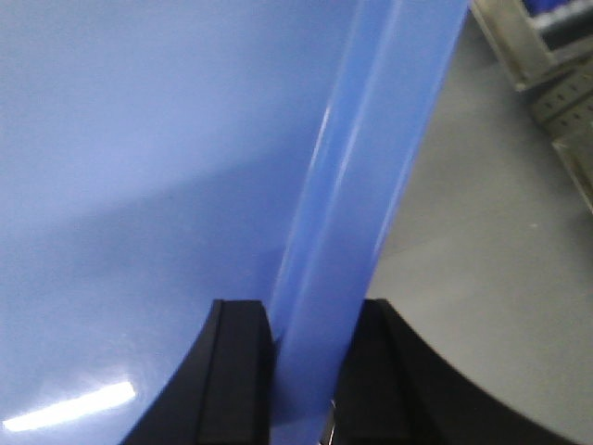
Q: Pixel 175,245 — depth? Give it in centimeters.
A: Looks like 15.6 centimeters.
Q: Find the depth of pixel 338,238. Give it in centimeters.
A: It's roughly 9.8 centimeters from the lens.
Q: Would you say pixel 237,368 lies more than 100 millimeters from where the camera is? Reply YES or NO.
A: NO
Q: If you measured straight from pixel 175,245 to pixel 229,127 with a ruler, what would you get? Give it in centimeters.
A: Somewhere around 4.5 centimeters.
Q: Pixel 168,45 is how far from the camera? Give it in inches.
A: It's about 6.5 inches away.
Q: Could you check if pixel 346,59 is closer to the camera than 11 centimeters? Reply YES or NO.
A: NO
